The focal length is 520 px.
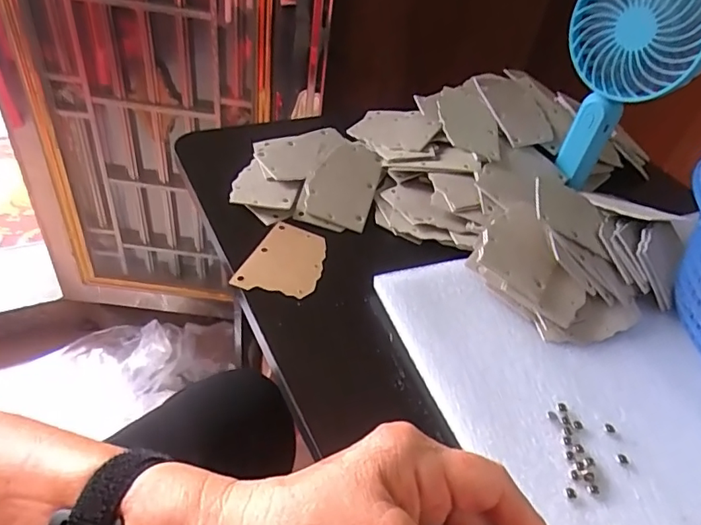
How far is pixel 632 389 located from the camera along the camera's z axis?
13.35 inches

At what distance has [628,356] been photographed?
14.24 inches

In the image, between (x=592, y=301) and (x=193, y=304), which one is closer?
(x=592, y=301)

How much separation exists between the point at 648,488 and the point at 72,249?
100.9 cm

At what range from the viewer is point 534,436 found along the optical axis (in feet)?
1.019

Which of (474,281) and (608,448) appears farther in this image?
(474,281)

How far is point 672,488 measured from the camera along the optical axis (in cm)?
29.8

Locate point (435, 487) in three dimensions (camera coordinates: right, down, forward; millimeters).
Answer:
(35, 93, 218)

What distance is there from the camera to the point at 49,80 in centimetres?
77.2

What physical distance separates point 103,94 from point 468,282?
666mm

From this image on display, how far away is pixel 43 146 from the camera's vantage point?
0.854m

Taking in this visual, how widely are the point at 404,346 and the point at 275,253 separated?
12.4 cm

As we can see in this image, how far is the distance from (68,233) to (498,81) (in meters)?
0.841

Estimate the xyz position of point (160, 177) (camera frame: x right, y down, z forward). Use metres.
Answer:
(-0.349, -0.156, 0.955)

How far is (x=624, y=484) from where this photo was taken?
295mm

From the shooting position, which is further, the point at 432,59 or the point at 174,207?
the point at 432,59

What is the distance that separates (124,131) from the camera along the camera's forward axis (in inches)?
33.62

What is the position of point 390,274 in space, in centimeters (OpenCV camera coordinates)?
(2.9, 0.9, 38.3)

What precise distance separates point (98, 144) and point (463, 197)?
0.682 meters

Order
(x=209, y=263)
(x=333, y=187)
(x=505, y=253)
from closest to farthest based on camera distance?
1. (x=505, y=253)
2. (x=333, y=187)
3. (x=209, y=263)

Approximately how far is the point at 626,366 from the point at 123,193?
0.837 meters

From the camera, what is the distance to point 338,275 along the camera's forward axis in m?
0.399

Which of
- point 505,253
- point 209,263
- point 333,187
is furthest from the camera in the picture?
point 209,263
